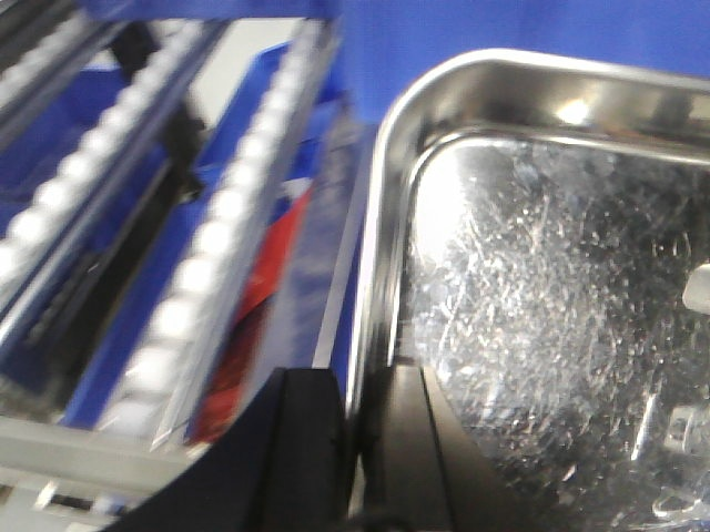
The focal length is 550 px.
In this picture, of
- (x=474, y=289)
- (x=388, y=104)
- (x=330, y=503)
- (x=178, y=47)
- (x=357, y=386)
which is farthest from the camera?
(x=178, y=47)

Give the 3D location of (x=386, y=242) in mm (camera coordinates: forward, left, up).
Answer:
(153, -13, 0)

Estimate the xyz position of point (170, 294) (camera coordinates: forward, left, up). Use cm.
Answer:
(37.3, 11.6, -3.6)

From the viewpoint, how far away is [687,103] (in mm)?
155

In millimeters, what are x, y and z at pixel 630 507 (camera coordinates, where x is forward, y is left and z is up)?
(149, -79, -72)

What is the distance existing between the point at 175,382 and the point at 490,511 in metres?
0.281

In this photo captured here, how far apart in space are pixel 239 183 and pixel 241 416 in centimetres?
36.2

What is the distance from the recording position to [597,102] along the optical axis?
0.159m

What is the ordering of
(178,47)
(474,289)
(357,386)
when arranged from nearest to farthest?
(357,386) < (474,289) < (178,47)

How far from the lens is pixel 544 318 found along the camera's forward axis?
0.158 m

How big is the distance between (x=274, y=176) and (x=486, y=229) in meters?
0.319

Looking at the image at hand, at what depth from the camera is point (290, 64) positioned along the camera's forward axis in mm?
573

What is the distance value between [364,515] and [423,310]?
0.089 metres

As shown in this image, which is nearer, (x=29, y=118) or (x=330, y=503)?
(x=330, y=503)

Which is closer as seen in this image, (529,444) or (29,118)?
(529,444)

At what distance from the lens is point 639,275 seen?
164 mm

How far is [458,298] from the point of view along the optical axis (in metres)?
0.156

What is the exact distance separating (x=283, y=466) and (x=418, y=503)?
0.022 meters

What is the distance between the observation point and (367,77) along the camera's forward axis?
0.409m

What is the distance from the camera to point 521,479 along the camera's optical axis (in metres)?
0.151

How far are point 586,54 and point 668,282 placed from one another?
25.7 centimetres

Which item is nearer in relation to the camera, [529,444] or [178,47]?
[529,444]

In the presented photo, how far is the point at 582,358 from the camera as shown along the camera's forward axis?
15.7 centimetres
